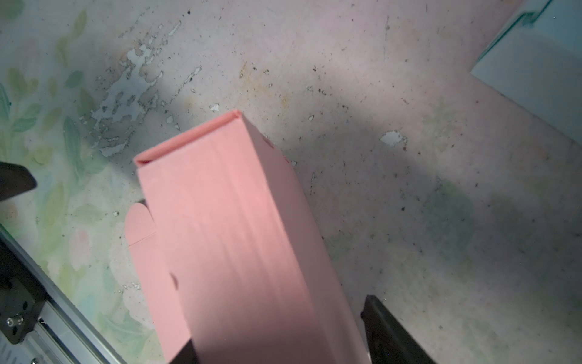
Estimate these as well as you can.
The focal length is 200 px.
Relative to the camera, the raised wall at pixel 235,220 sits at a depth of 2.5 inches.
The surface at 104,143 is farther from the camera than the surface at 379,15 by 2.4 inches.
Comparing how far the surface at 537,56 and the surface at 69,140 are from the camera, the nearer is the surface at 537,56.
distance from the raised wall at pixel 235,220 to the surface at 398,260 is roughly 5.2 inches
